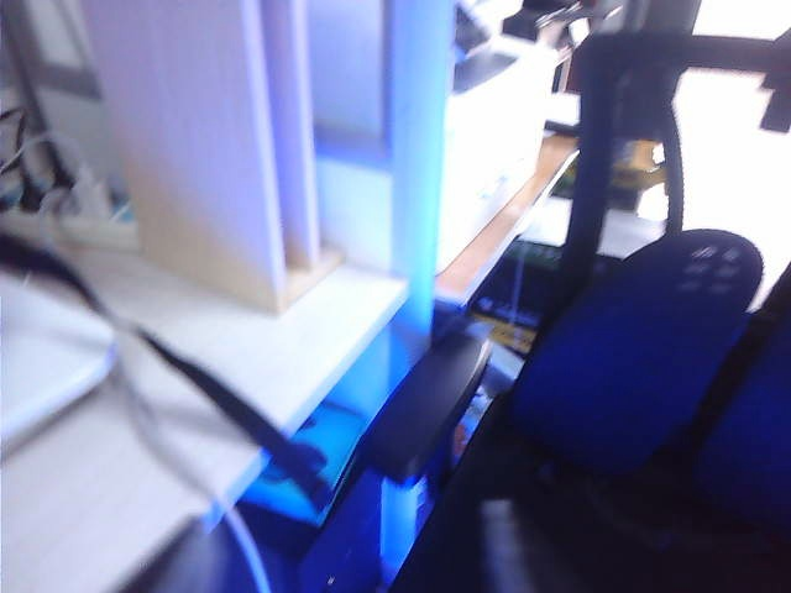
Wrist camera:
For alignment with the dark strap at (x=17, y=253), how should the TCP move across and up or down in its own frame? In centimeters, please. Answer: 28 left and 9 down
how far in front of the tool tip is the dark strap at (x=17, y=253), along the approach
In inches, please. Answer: 12
